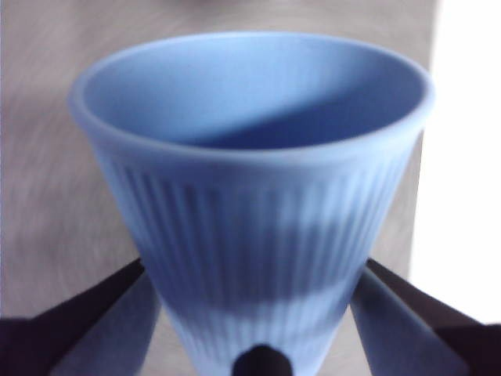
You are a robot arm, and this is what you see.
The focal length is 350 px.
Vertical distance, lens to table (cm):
18.8
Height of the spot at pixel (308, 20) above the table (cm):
0.0
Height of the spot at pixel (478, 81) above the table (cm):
8.5
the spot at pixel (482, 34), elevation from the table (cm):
8.0
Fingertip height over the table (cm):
11.3
